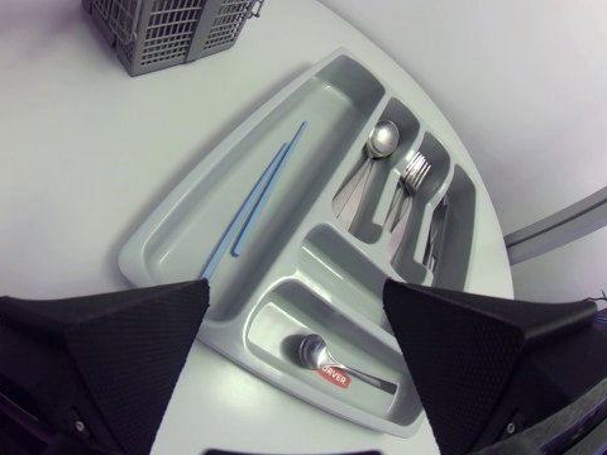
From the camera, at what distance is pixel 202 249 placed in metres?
0.207

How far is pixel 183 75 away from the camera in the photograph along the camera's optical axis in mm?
255

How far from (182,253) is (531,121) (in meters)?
0.747

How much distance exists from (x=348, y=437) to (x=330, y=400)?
0.074 meters

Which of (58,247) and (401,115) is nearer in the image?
(58,247)

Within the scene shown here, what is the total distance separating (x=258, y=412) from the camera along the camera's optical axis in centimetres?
18.4

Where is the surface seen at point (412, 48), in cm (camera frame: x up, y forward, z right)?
(39.7, 52.0, 24.8)

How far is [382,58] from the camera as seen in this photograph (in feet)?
1.675

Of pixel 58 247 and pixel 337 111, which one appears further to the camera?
pixel 337 111

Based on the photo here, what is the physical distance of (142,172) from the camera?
20.3cm

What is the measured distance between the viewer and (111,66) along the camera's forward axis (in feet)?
0.699

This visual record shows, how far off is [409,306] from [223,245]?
15.8 centimetres

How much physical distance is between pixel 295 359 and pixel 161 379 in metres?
0.162

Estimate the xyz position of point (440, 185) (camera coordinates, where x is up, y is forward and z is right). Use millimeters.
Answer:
(52, 335, 175)

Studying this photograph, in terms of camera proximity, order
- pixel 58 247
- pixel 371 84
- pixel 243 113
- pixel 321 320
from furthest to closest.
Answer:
pixel 371 84 → pixel 243 113 → pixel 321 320 → pixel 58 247

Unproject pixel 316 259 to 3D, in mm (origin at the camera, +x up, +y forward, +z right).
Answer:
(-27, 243, 11)

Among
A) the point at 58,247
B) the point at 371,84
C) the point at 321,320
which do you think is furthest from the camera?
the point at 371,84

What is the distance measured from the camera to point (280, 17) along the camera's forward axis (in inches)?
15.31

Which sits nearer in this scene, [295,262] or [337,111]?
[295,262]

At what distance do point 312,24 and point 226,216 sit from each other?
0.422 m

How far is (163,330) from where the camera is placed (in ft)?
0.219

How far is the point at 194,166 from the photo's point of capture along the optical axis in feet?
0.750

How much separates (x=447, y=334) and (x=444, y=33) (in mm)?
648
